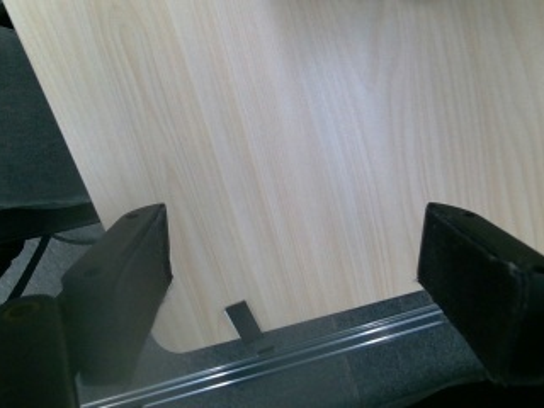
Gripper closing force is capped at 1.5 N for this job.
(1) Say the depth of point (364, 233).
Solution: About 0.33 m.
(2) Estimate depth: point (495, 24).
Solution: About 0.28 m.
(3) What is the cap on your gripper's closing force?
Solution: 1.5 N
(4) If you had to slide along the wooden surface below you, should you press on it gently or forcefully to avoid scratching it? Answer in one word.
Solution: Gently
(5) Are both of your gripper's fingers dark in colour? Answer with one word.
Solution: Yes
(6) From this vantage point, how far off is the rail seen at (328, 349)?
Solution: About 1.18 m.
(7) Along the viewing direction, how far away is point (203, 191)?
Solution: About 0.31 m.
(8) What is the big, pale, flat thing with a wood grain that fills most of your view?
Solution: It looks like a wooden tabletop.
